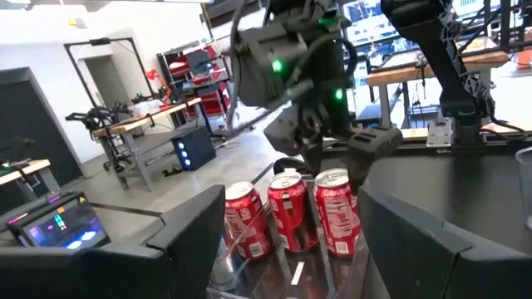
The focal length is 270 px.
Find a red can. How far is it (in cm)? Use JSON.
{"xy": [287, 186], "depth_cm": 41.1}
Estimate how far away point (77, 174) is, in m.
4.18
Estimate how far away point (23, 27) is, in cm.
370.4
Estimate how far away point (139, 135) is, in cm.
378.9
